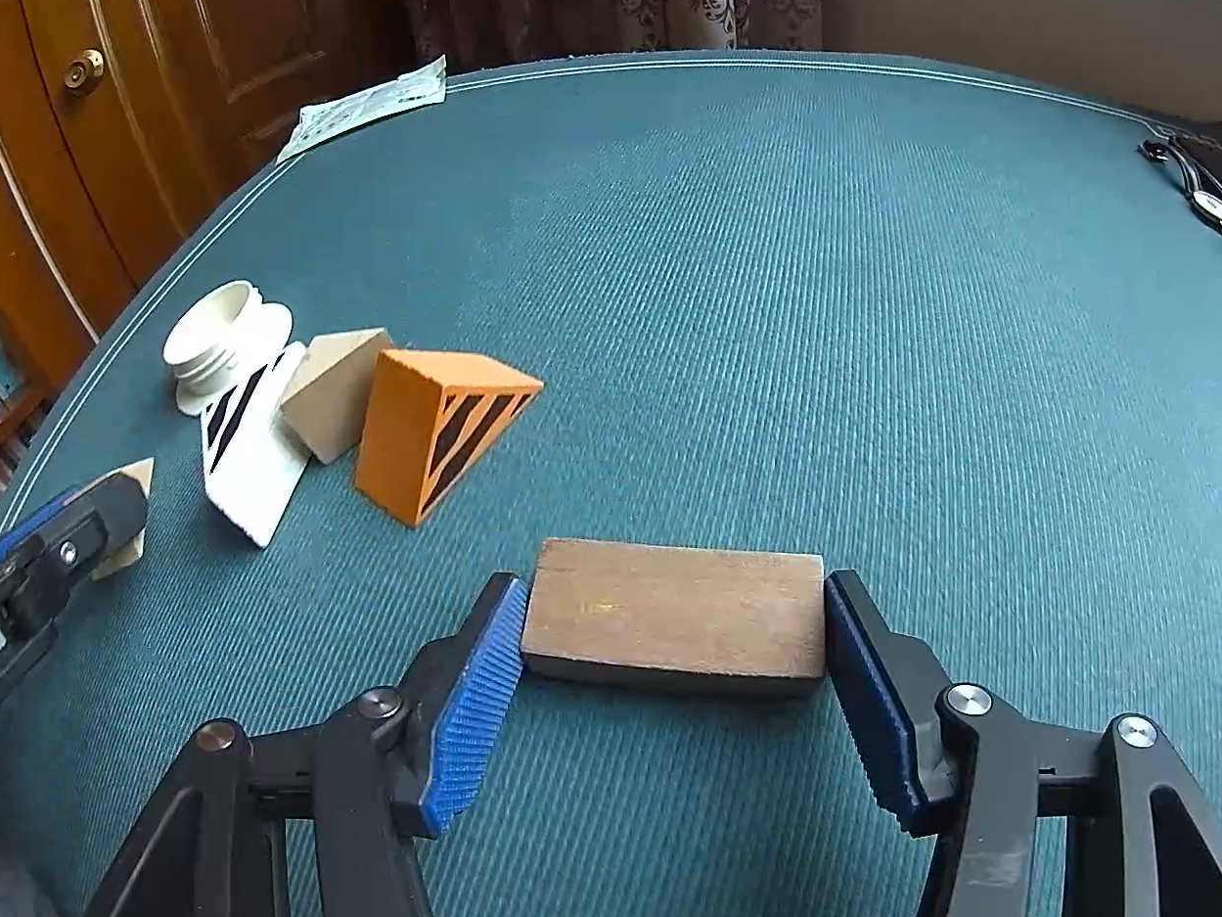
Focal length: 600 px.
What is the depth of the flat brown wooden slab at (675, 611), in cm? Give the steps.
Physical size: about 2.9 cm
Edges: (670, 692), (680, 547)
Size in the image = sqrt((680 - 670)^2 + (692 - 547)^2) = 145 px
Distance = focal length * physical size / size in the image = 600 * 2.9 / 145 = 12.0 cm
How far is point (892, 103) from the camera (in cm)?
29.5
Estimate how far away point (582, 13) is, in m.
0.611
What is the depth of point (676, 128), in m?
0.285
